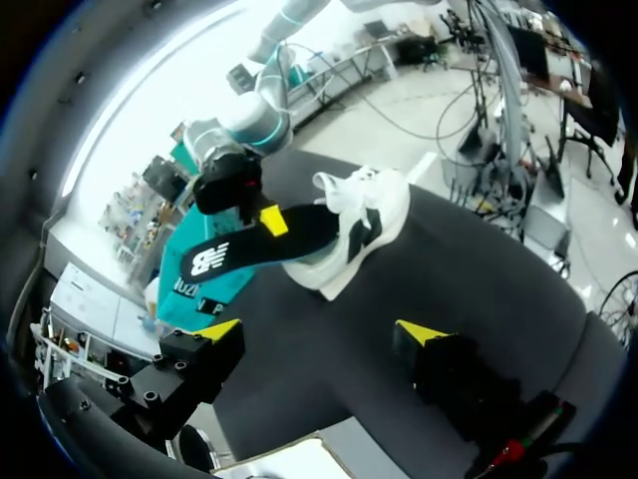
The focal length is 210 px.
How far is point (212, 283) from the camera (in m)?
0.466
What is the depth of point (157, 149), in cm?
207.5
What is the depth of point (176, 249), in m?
0.734
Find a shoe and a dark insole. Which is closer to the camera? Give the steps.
Shoe: pixel (371, 202), depth ≈ 34.8 cm
Dark insole: pixel (313, 227), depth ≈ 30.6 cm
Comparison: 30.6 < 34.8
Closer: dark insole
